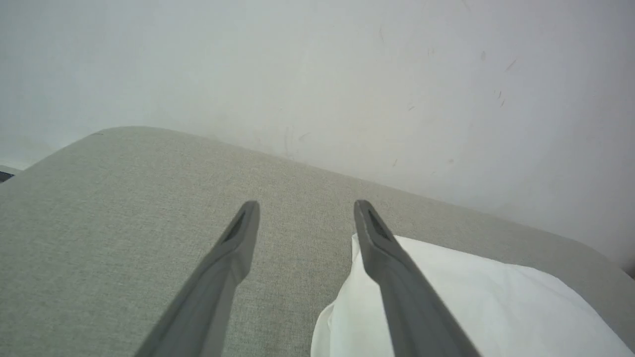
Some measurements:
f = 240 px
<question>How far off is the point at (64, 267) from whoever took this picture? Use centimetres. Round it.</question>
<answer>18</answer>
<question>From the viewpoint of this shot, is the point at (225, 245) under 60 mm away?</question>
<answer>No</answer>
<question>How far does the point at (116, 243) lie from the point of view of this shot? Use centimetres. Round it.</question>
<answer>20</answer>
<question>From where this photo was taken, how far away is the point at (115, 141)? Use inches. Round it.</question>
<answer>13</answer>
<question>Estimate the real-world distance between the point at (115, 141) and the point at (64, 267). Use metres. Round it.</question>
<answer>0.23</answer>
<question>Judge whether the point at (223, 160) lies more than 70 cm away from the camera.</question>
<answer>No</answer>
